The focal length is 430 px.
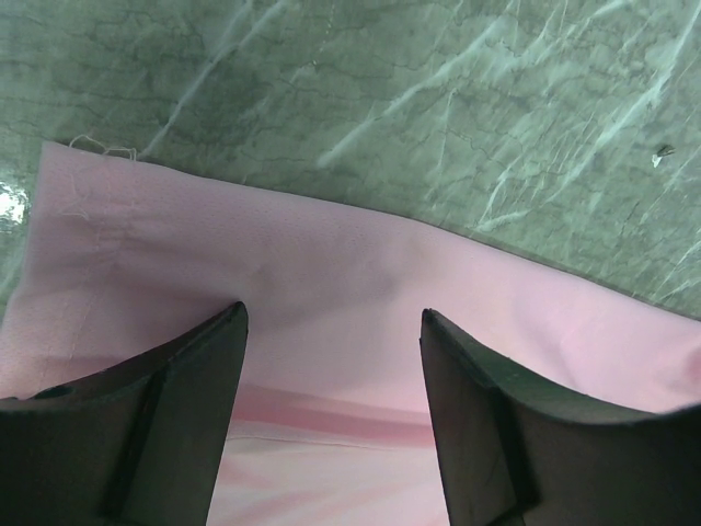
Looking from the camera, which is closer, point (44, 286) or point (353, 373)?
point (44, 286)

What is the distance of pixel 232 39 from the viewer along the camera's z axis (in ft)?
0.378

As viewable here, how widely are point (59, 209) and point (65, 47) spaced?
0.040 m

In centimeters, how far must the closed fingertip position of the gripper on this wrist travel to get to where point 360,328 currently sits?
3.6

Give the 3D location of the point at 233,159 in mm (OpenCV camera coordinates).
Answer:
(-35, -32, 130)

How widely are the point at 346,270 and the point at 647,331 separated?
26.8 centimetres

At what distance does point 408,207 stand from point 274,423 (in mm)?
108

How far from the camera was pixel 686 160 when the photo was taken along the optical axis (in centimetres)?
24.1

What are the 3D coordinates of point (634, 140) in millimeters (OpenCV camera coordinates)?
(143, -63, 212)

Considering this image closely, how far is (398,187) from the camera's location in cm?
16.1

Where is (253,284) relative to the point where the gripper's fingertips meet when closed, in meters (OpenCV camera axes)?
(-0.027, -0.011, 0.001)

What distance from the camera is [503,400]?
7.3cm

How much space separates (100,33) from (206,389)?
9.1cm

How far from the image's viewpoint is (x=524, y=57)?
161 millimetres

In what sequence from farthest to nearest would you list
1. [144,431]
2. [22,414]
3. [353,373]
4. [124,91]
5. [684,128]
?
[684,128], [353,373], [124,91], [144,431], [22,414]

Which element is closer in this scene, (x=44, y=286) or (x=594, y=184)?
(x=44, y=286)

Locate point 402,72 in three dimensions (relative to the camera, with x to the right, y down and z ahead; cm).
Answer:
(1.8, -6.4, 14.2)

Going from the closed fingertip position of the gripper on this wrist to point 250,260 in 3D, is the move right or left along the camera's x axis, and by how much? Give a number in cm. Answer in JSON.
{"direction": "left", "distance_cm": 2.8}

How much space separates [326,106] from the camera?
0.135 m

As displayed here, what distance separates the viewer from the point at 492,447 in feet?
0.246

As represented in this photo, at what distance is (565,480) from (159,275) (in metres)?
0.120

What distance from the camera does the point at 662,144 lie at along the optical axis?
8.83 inches

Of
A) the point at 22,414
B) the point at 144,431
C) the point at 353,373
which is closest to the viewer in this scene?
the point at 22,414

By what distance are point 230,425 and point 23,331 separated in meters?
0.083

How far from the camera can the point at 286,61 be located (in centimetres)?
12.4

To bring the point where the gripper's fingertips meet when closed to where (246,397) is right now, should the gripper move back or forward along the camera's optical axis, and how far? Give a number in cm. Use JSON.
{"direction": "forward", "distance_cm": 2.2}

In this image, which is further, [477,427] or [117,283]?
[117,283]
